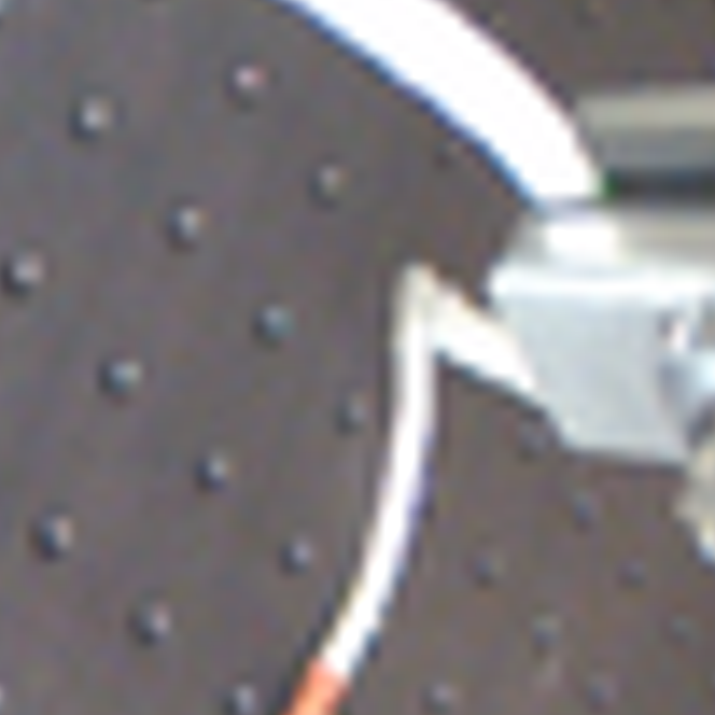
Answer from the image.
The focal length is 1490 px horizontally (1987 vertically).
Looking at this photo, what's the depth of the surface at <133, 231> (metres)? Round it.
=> About 0.27m.
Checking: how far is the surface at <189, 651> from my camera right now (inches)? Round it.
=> I'd estimate 11in.
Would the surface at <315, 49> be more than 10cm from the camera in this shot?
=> Yes.
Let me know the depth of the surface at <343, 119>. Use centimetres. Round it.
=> 30cm.
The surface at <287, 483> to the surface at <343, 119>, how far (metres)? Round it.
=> ~0.06m
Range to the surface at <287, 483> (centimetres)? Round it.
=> The surface at <287, 483> sits about 29cm away.
